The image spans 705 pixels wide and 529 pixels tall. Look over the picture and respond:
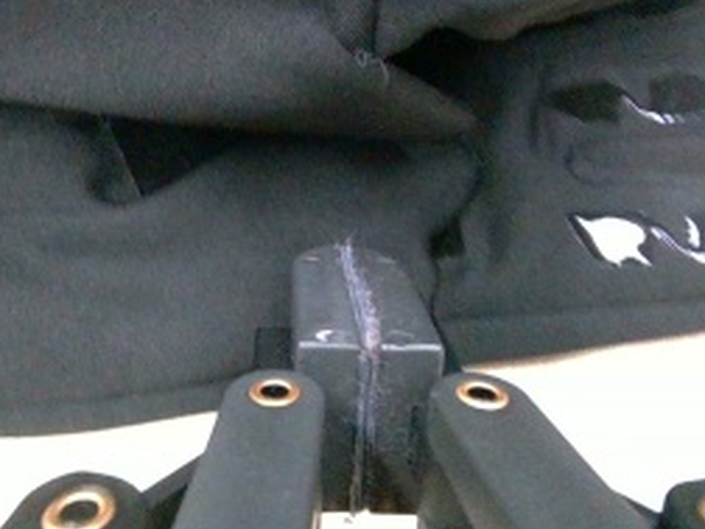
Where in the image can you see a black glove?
(110, 278)

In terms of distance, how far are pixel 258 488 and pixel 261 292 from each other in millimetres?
68

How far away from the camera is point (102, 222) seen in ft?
0.383

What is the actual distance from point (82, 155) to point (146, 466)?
0.219 feet

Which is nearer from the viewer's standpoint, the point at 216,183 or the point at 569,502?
the point at 569,502

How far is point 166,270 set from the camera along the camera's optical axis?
0.384 feet

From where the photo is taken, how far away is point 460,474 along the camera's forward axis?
2.49 inches

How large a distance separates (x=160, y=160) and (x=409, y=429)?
0.269ft

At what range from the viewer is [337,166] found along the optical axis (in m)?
0.139

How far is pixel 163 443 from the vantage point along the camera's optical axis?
0.329 feet

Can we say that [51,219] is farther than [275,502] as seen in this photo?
Yes

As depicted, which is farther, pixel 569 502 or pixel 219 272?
pixel 219 272

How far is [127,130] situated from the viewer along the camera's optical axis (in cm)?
12.8

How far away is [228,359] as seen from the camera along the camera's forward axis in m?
0.112

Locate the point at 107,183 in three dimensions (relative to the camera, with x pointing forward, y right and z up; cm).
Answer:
(12.5, -5.3, 1.7)

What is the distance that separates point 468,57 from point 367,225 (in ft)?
0.192

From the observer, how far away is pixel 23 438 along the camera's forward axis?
9.6 cm

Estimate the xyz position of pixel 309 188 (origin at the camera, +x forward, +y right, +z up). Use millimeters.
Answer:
(135, -10, 17)
